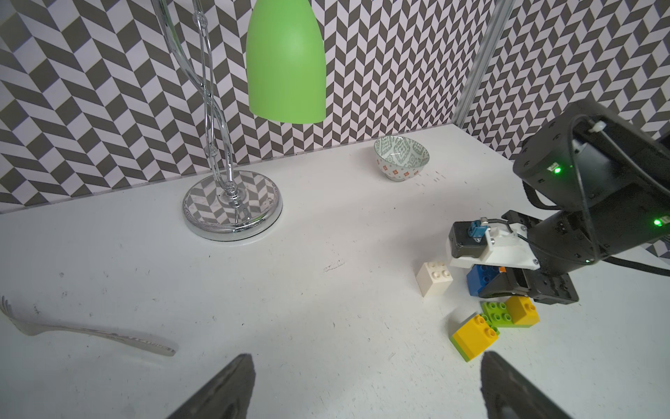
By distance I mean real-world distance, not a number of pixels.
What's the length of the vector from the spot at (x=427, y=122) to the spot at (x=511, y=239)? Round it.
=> 0.55 m
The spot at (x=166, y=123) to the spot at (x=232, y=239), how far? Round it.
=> 0.21 m
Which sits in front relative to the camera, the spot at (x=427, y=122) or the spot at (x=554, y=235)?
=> the spot at (x=554, y=235)
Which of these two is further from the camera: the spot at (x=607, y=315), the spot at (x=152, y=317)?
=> the spot at (x=607, y=315)
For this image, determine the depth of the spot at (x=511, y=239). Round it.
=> 0.26 m
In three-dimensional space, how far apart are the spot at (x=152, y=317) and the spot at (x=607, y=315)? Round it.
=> 0.62 m
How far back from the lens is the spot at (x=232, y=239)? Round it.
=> 0.34 m
